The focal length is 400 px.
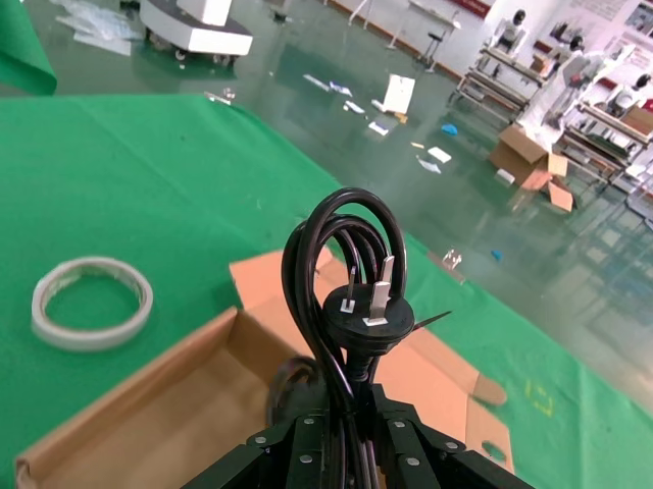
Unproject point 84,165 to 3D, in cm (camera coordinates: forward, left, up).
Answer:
(47.2, 29.1, 9.7)

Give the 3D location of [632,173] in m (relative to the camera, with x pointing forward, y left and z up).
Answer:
(5.791, -4.445, 1.077)

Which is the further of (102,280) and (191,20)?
(191,20)

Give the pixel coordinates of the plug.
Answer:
[374, 315]

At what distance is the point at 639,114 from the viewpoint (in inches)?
214.28

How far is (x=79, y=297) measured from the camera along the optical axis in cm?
34.5

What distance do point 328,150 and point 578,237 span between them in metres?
2.609

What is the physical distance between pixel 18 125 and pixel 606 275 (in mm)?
4001

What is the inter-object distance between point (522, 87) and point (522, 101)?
1.176 feet

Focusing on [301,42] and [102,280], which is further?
[301,42]

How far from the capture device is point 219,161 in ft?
1.997

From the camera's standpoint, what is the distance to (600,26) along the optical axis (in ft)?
19.214

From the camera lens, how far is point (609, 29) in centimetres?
582.7

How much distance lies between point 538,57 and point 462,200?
3710mm

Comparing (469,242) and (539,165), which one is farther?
(539,165)

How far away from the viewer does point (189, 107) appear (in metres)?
0.696

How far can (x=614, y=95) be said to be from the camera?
566.5 centimetres

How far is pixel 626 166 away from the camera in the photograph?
5.470 metres
